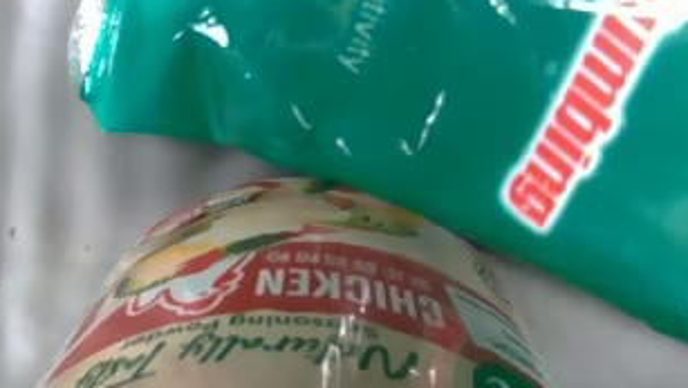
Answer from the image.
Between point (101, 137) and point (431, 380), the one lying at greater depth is point (101, 137).
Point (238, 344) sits 6.6 cm from the camera.
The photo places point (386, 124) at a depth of 9.9 cm.
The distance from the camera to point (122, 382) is 6.4 cm.
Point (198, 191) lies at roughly 11.7 cm from the camera.
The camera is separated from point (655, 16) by 9.0 cm.
